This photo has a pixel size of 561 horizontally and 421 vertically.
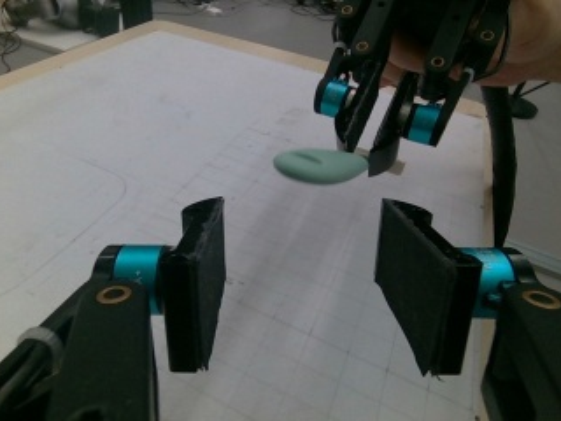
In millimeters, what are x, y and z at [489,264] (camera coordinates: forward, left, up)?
(77, -42, -11)

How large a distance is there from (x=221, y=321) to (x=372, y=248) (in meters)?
0.130

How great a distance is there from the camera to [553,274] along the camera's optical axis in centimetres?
122.0

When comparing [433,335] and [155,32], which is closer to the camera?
[433,335]

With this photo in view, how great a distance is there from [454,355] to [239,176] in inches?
10.96

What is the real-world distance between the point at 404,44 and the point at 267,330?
0.181 m

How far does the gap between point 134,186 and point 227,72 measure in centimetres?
25.8

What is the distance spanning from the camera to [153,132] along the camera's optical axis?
0.376 metres

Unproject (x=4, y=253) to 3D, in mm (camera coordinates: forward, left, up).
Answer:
(244, 184, -29)

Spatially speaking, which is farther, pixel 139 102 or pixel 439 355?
pixel 139 102

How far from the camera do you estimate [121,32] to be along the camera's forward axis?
62.1cm

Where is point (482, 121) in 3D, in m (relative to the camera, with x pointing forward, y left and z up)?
(0.492, -0.257, 0.113)

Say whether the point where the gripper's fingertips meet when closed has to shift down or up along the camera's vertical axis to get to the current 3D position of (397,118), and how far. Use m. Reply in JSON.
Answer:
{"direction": "up", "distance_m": 0.045}

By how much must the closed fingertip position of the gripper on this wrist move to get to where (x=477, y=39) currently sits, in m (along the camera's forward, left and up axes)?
(0.045, -0.076, 0.078)

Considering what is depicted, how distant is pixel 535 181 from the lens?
5.341 ft

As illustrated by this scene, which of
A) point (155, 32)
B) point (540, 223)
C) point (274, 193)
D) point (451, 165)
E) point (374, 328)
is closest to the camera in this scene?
point (374, 328)

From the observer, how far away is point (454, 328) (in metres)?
0.074

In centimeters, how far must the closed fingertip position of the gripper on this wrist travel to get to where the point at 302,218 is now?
19.5

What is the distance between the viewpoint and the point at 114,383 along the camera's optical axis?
0.148 feet

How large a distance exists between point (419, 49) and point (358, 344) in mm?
172

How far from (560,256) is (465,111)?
1074mm

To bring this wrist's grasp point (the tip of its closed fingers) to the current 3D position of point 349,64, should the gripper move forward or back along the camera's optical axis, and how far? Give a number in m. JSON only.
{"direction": "forward", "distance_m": 0.056}

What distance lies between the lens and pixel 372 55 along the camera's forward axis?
0.546 ft

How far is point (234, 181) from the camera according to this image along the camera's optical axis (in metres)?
0.333

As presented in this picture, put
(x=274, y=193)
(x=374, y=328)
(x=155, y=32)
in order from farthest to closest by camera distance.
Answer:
(x=155, y=32)
(x=274, y=193)
(x=374, y=328)

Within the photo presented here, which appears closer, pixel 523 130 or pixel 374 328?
pixel 374 328

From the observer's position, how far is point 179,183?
32.1 cm
